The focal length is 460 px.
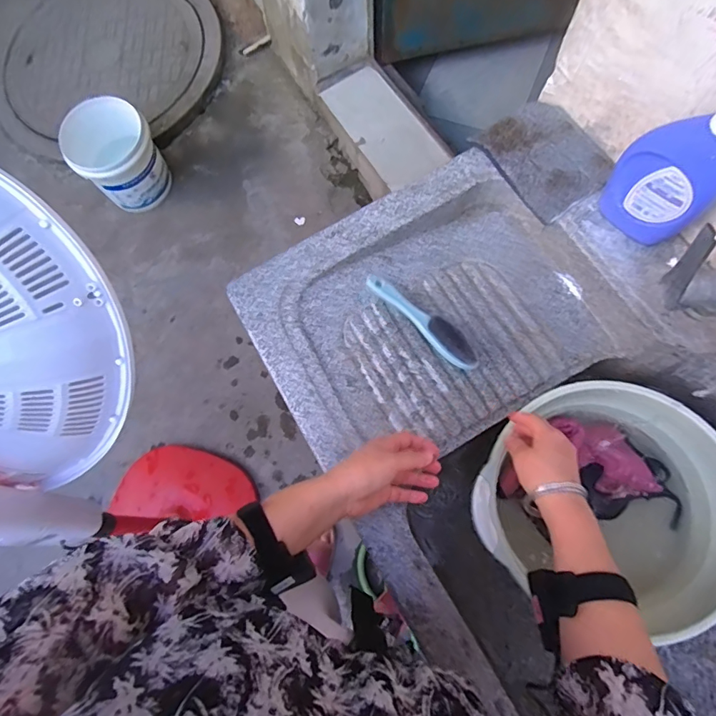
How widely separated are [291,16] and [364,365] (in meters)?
1.27

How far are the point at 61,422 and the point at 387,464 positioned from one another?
0.42 meters

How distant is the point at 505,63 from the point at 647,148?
128.9cm

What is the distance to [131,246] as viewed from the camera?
1517 mm

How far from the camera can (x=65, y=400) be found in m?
0.55

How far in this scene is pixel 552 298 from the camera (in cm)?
67.4

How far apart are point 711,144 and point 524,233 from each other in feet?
0.80

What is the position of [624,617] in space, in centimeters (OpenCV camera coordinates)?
(20.9, 20.5, 37.0)

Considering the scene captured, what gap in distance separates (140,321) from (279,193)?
0.63 metres

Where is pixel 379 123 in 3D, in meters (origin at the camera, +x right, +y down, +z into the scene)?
(0.063, -0.714, 1.424)

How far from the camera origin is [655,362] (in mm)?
630

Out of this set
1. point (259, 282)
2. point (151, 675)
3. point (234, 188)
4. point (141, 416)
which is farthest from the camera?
point (234, 188)

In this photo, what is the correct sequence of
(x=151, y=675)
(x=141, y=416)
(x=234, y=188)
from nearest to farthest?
(x=151, y=675) < (x=141, y=416) < (x=234, y=188)

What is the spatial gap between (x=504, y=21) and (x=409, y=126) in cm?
44.0

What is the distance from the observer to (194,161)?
63.95 inches

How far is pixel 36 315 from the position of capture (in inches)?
19.87

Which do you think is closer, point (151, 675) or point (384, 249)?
point (151, 675)

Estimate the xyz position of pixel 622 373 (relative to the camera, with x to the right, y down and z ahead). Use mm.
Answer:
(377, 22, 679)

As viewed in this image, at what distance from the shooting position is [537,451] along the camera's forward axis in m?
0.49

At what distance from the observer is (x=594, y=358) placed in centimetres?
64.9

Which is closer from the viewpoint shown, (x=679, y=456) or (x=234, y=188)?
(x=679, y=456)

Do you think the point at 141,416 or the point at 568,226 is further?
the point at 141,416

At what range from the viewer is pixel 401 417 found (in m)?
0.58
